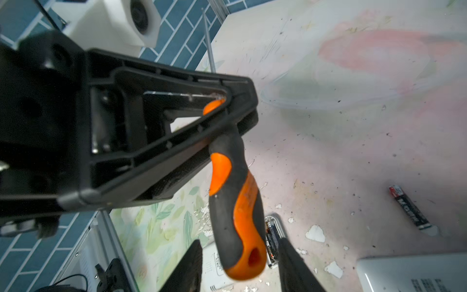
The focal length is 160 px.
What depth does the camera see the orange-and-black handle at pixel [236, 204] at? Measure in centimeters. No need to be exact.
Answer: 7 centimeters
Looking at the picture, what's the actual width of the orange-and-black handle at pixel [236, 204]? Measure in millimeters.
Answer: 24 millimeters
